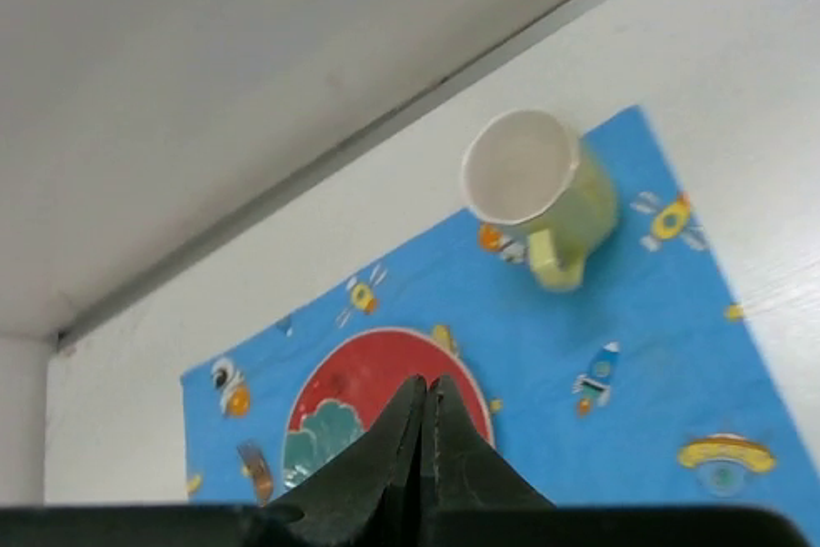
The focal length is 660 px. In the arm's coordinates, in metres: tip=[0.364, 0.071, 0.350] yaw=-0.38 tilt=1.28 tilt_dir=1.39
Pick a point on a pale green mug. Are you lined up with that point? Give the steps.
Pale green mug: pixel (542, 182)
Going straight down, the gripper lands at: (741, 481)
Offset right in the image ≈ -0.084 m
Offset up in the image ≈ 0.198 m
Image right, in the arm's axes = (cos(yaw), sin(yaw)) = (cos(-0.38), sin(-0.38)) = (0.929, -0.371)
Image up, in the arm's axes = (-sin(yaw), cos(yaw)) = (0.371, 0.929)
Move = offset right · image right + offset up · image up = -0.084 · (0.929, -0.371) + 0.198 · (0.371, 0.929) = (-0.005, 0.215) m
Target = tip + move = (0.364, 0.071) + (-0.005, 0.215) = (0.359, 0.286) m
Distance to move = √((-0.005)² + 0.215²) = 0.215 m
Lined up (within 0.02 m)? 0.215 ≥ 0.02, so no
